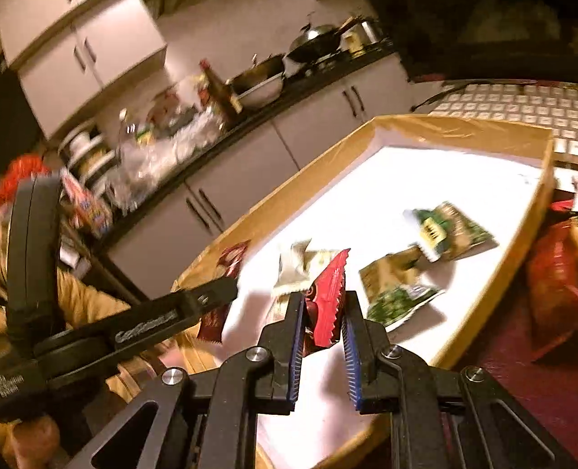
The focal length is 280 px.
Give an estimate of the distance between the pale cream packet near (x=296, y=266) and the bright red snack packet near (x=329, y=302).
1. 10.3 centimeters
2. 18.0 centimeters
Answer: 1. 10.3 centimeters
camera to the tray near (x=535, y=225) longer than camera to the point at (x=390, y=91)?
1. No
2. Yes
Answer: 1. No
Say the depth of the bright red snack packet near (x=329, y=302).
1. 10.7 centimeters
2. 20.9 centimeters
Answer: 1. 10.7 centimeters
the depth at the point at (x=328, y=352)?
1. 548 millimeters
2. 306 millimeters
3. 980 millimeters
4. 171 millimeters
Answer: 4. 171 millimeters
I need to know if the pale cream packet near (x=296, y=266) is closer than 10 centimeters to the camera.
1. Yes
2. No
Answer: 2. No
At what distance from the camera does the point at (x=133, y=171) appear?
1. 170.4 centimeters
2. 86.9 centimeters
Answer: 2. 86.9 centimeters
